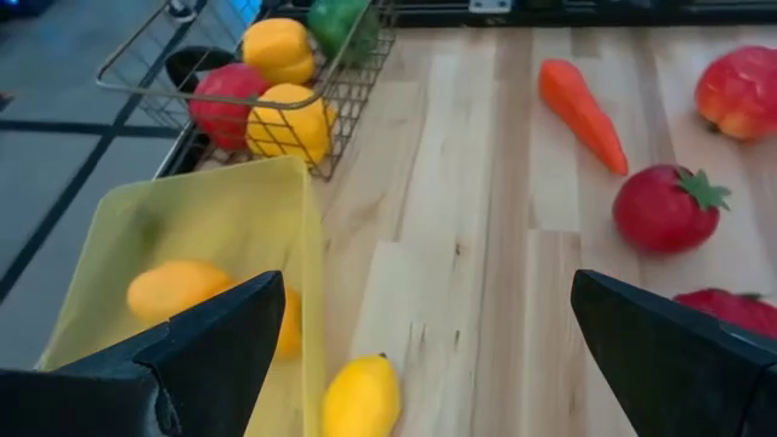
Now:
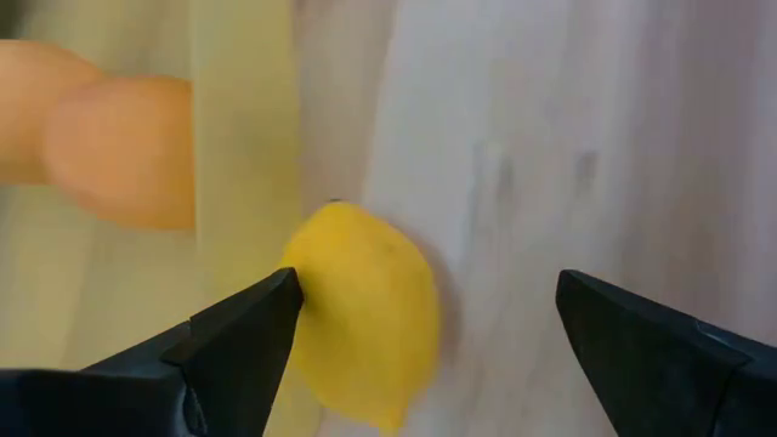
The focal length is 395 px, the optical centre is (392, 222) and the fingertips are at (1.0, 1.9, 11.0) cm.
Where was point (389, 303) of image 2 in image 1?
[381, 405]
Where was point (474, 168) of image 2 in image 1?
[407, 333]
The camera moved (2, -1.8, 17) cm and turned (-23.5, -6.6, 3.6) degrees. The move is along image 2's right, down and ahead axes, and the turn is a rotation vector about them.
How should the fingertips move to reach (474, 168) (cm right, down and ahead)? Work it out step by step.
Same point in image 1: (407, 333)
Lens distortion: small, but there's too little parallax to triangulate reliably
Depth ~ 14.8 cm
Right of the camera = (x - centre x) * depth / focal length = (474 - 392) * 14.8 / 395 = 3.1 cm
Down from the camera = (y - centre y) * depth / focal length = (168 - 222) * 14.8 / 395 = -2.0 cm
From the fingertips = (right, down, depth) - fingertips = (3.1, -2.0, 14.8) - (1.0, 1.9, 11.0) = (2.1, -3.9, 3.8) cm
Between the fingers? no
